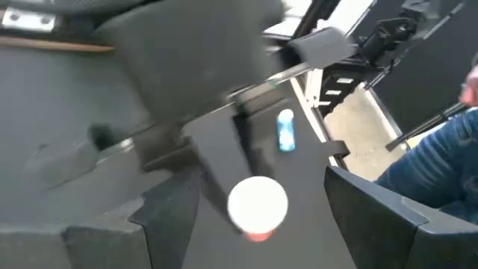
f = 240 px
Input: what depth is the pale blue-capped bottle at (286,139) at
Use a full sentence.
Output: The camera sees the pale blue-capped bottle at (286,139) at a depth of 37.5 cm.
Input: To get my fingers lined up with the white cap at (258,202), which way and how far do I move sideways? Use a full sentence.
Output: With respect to the gripper tips, the lateral displacement of the white cap at (258,202) is 0.2 cm left.
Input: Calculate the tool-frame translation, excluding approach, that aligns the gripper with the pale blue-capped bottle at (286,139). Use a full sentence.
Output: The sideways and vertical offset from the gripper's axis to the pale blue-capped bottle at (286,139) is 5.9 cm right and 7.6 cm down.
